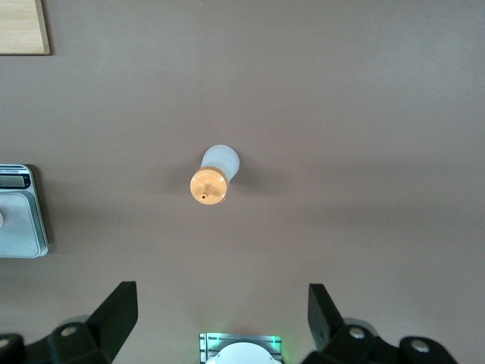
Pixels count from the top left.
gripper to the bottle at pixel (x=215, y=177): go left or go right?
Left.
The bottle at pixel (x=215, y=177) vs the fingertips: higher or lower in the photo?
Higher.
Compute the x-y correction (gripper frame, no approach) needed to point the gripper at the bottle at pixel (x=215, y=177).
Left: 2.7 centimetres and up: 4.0 centimetres.
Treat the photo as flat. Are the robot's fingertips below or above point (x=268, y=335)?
Above.
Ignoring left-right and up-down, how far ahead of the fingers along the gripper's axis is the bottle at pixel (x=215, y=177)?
~25.3 centimetres.
